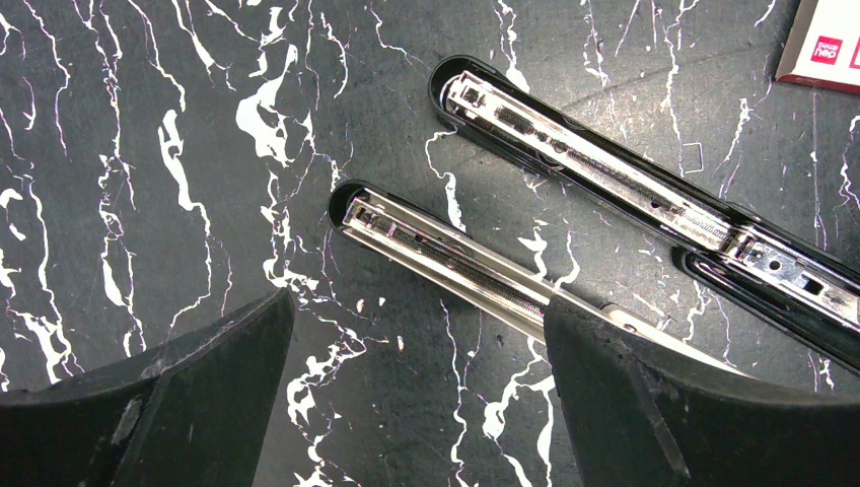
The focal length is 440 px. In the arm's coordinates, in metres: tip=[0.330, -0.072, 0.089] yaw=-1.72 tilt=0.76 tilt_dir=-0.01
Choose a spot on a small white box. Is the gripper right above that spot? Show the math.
Small white box: at (819, 63)
Going straight down, the gripper lands at: (431, 271)
Offset right in the image ≈ 0.158 m
Offset up in the image ≈ 0.088 m
Image right, in the arm's axes = (cos(yaw), sin(yaw)) = (cos(-1.72), sin(-1.72)) = (-0.149, -0.989)
Image up, in the arm's axes = (-sin(yaw), cos(yaw)) = (0.989, -0.149)
Move = offset right · image right + offset up · image up = 0.158 · (-0.149, -0.989) + 0.088 · (0.989, -0.149) = (0.063, -0.169) m
Goal = tip + move = (0.330, -0.072) + (0.063, -0.169) = (0.393, -0.241) m
Distance to move = √(0.063² + (-0.169)²) = 0.180 m
Lined up (within 0.02 m)? 0.180 ≥ 0.02, so no
